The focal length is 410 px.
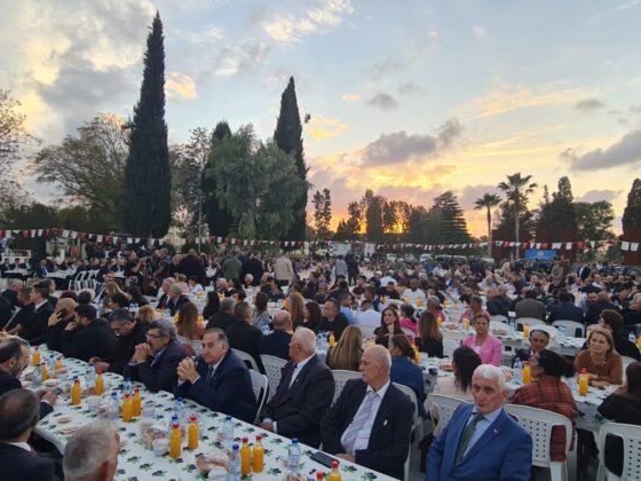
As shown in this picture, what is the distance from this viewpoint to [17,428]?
88.0 inches

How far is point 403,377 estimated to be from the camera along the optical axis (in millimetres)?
4126

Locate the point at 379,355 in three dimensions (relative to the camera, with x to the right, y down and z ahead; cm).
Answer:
(46, 89, 317)

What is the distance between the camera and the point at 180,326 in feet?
19.9

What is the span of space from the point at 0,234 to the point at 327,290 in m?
21.0

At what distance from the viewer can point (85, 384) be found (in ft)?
13.7

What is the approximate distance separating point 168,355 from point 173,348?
76 mm

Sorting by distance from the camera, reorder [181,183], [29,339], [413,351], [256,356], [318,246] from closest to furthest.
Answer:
[413,351], [256,356], [29,339], [181,183], [318,246]

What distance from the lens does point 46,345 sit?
5.93 metres

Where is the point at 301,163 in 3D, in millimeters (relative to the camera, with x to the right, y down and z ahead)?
(-1741, -7277, 38944)

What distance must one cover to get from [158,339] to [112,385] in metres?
0.71

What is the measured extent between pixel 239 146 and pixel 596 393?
97.8ft

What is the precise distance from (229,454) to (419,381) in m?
2.16

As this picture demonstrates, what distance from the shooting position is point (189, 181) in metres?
40.2

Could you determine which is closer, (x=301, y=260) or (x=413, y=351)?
(x=413, y=351)

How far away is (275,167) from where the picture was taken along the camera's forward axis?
103 feet

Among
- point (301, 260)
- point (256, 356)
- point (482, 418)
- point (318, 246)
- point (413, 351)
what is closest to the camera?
point (482, 418)

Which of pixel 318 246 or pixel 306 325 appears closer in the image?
pixel 306 325

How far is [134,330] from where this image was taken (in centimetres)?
510

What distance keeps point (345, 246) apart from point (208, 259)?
1967cm

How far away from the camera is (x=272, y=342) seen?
17.2ft

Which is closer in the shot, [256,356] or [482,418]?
[482,418]

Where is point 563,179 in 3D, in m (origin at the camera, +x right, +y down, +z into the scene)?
(35.23, -8.86, 58.33)
